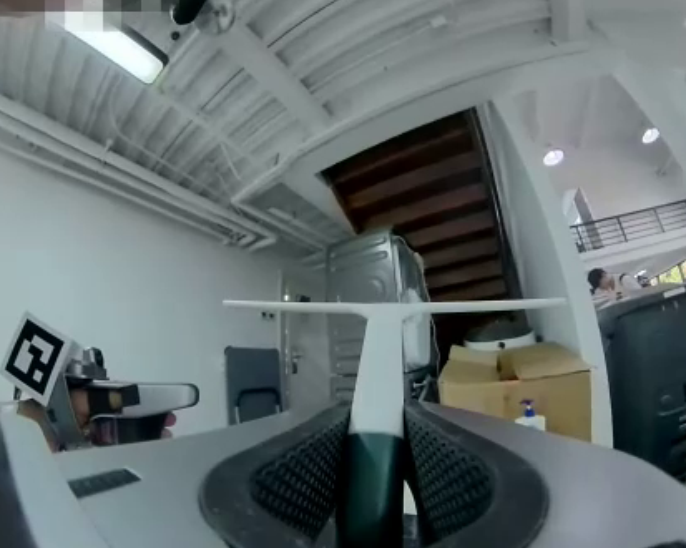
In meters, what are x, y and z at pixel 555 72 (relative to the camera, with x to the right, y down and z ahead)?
(1.191, -1.221, 0.905)

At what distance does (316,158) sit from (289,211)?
76.5cm

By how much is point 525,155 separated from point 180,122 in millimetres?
2310

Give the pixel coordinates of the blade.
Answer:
(392, 304)

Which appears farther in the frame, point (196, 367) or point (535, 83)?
point (196, 367)

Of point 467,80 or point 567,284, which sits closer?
point 567,284

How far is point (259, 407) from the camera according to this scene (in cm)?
229.5

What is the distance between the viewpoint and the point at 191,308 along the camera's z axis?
2.21m

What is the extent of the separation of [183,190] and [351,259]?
63.10 inches

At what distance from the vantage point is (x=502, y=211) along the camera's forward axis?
6.239 ft

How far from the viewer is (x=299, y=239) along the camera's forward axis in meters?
2.85

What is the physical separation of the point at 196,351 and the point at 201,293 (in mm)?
546

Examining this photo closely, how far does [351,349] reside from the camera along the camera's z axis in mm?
1397

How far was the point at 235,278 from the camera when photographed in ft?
8.79

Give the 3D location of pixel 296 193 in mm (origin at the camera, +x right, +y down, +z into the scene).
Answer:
(-460, -772, 2383)

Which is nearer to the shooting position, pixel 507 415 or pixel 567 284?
pixel 507 415

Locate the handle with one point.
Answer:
(374, 484)

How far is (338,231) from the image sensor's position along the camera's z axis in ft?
9.38

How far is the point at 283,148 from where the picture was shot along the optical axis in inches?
76.07
